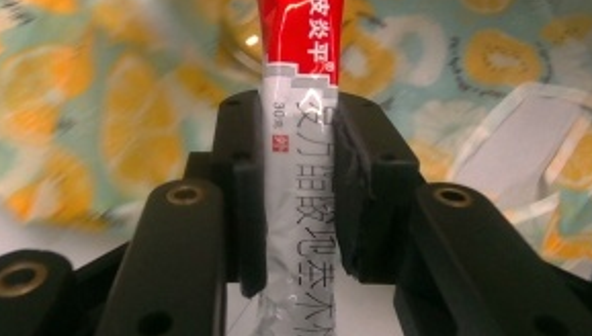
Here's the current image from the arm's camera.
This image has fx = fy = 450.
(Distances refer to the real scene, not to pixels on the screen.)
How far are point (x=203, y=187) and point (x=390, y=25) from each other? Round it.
21 centimeters
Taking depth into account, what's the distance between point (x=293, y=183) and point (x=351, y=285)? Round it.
14 centimeters
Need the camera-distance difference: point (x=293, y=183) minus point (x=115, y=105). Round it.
-7 centimeters
